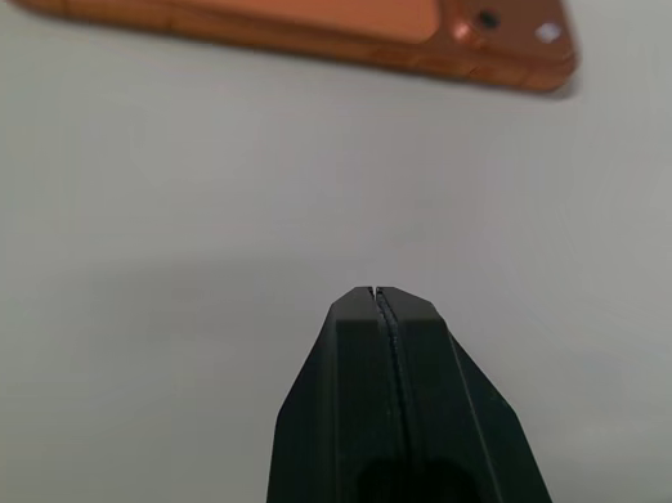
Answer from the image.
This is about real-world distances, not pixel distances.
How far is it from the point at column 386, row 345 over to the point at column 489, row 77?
About 13.1 centimeters apart.

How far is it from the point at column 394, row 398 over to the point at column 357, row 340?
About 1.1 centimeters apart.

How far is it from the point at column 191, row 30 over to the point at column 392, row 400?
About 12.0 centimeters apart.

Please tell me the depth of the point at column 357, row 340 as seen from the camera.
7.1 centimeters or so.

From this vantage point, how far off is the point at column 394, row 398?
Close to 6.3 centimeters.

